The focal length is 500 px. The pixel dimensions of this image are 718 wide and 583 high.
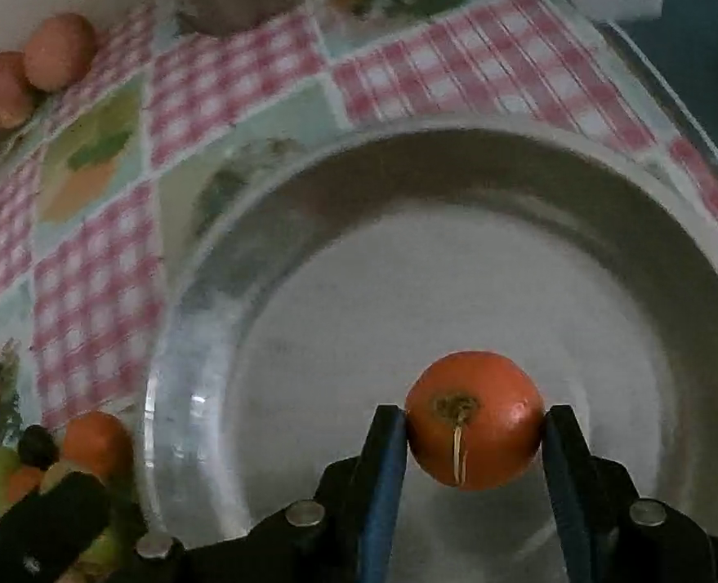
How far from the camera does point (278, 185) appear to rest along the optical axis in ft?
0.654

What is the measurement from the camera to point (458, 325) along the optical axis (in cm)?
18.9

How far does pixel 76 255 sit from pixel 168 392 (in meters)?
0.151

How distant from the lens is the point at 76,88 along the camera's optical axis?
0.372 meters

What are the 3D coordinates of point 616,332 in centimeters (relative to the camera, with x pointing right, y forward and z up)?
(9.2, 16.3, -1.5)

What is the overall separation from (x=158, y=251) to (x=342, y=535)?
0.220 meters

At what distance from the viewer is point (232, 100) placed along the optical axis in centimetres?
27.7

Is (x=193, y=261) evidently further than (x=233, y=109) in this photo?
No

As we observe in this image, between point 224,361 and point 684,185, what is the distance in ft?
0.688

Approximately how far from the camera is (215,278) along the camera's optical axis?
20.7cm

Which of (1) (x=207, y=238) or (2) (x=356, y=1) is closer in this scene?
(1) (x=207, y=238)

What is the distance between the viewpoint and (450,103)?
0.223 metres

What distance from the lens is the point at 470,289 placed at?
0.191m

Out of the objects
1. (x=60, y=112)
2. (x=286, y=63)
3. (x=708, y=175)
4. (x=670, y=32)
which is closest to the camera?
(x=708, y=175)

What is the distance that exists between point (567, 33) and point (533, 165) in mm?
102

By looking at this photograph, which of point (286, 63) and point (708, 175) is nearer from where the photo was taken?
point (708, 175)

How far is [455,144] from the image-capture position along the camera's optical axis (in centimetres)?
18.4

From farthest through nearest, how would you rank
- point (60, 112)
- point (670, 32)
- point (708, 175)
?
point (60, 112), point (670, 32), point (708, 175)

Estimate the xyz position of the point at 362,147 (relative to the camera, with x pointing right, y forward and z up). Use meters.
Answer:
(0.000, 0.193, 0.057)

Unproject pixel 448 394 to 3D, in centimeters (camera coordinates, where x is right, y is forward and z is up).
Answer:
(2.1, 11.7, -2.5)

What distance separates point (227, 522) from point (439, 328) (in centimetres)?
12.0

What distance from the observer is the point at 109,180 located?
0.297 metres

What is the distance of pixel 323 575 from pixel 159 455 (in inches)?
5.53
